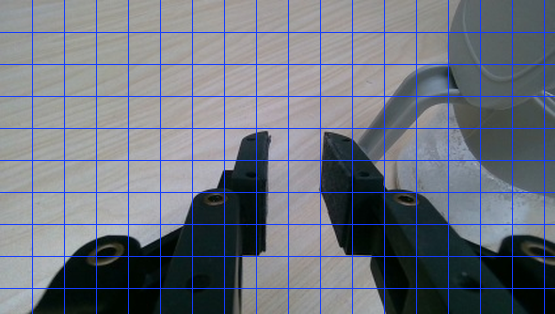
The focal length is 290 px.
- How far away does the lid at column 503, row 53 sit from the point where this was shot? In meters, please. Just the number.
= 0.099
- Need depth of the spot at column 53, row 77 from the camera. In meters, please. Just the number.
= 0.215
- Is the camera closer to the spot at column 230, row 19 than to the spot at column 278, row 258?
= No
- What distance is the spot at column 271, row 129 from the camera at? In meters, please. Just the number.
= 0.217
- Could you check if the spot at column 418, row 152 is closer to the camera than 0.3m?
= Yes
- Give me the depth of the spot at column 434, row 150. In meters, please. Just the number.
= 0.162
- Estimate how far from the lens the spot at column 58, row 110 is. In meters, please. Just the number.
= 0.198
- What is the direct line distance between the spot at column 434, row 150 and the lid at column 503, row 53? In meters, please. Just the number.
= 0.073
